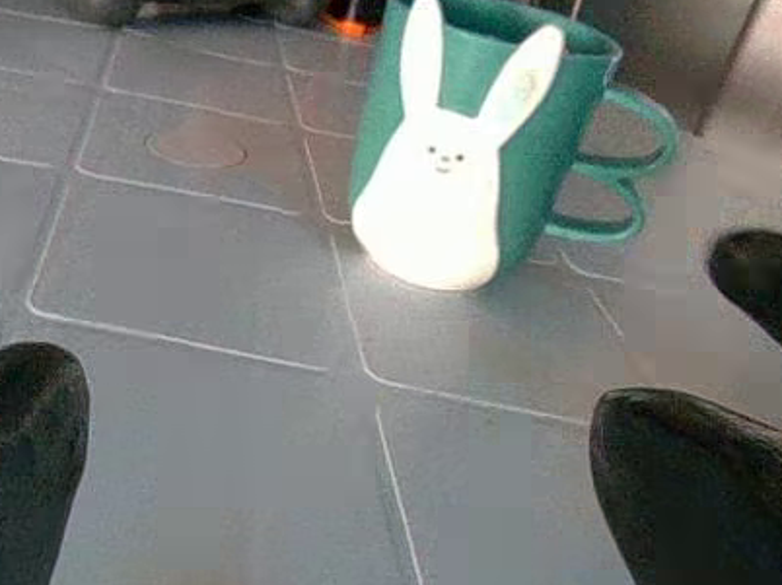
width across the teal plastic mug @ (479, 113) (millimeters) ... 98
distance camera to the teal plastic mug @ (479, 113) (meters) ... 0.257
